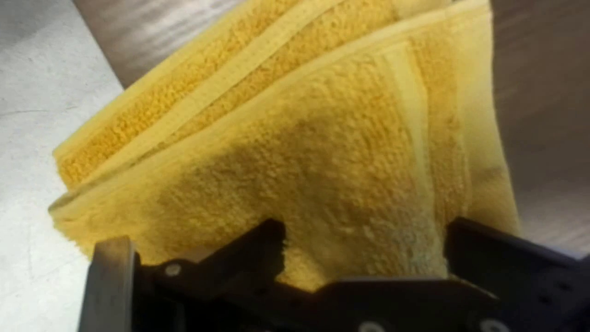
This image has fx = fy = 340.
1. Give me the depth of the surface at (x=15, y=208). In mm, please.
Close to 786 mm.
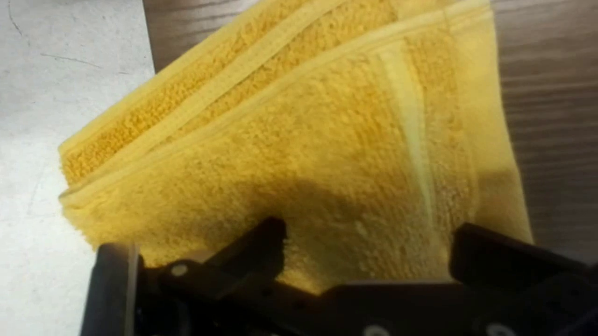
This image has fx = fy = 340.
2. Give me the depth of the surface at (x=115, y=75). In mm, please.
Close to 778 mm.
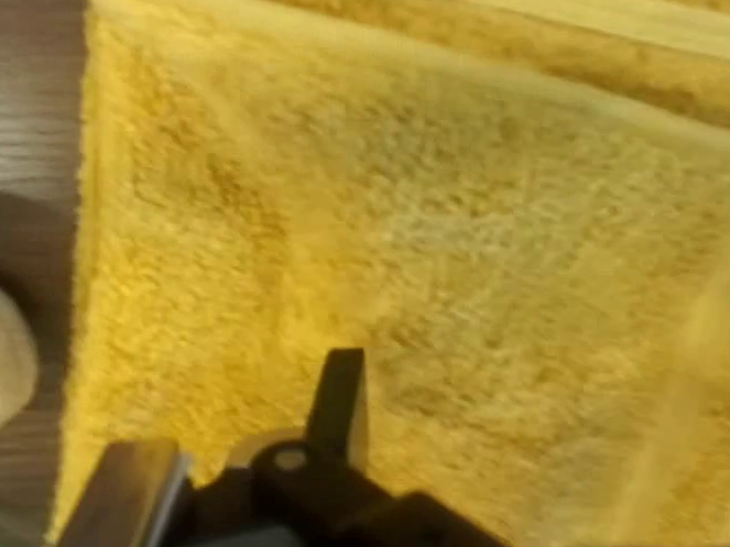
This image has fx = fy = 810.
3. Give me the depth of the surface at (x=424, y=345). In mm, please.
Close to 172 mm.
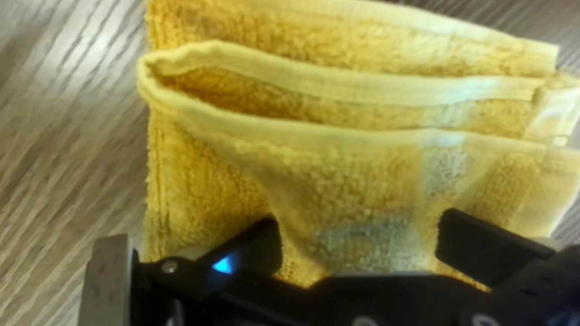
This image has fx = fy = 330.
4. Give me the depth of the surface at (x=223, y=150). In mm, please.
Close to 120 mm.
